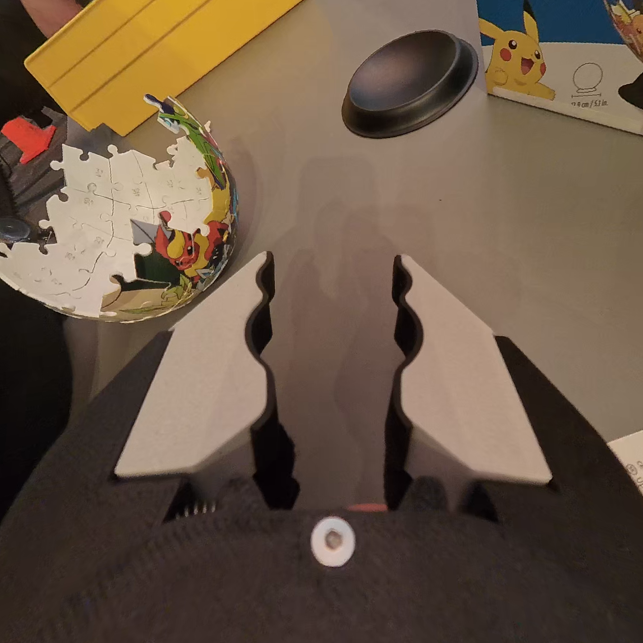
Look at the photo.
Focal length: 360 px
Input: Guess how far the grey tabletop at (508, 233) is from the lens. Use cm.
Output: About 16.3cm from the camera.
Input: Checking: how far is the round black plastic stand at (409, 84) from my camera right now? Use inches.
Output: 8.4in or so.
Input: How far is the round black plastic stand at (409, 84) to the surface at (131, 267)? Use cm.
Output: approx 19.3cm
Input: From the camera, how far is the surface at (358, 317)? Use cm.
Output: I'd estimate 18.4cm.
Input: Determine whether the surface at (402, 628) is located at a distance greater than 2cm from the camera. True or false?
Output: True
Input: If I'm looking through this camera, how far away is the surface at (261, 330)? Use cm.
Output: 10.6cm from the camera.
